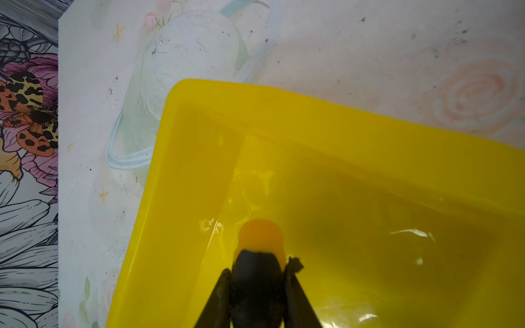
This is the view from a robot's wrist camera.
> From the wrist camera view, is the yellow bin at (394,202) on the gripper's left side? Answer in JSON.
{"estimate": false}
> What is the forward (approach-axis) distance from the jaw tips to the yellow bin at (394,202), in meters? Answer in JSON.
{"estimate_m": 0.029}
